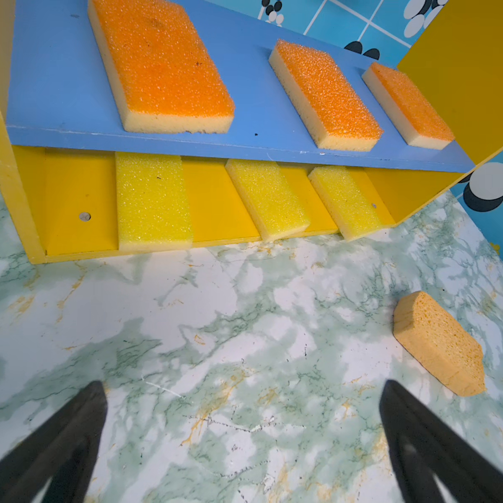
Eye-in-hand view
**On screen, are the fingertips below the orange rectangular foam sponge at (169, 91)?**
Yes

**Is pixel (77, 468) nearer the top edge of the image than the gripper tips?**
No

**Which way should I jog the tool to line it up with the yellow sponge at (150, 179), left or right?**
Left

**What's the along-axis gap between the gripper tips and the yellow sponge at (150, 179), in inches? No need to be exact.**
9 in

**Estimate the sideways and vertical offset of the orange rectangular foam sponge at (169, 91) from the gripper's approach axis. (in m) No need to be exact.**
0.04 m to the left, then 0.08 m up

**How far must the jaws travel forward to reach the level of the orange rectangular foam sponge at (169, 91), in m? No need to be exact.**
0.13 m

